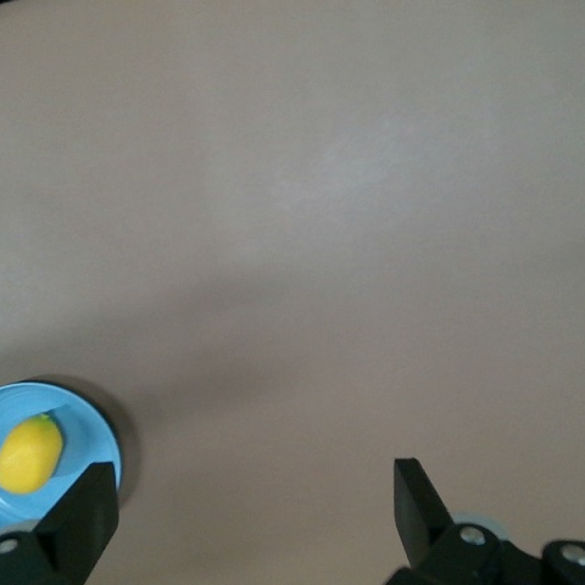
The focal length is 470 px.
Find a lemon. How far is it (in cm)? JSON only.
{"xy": [29, 453], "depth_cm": 49.9}
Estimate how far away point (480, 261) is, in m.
0.54
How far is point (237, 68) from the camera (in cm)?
50.6
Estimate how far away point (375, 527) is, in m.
0.58
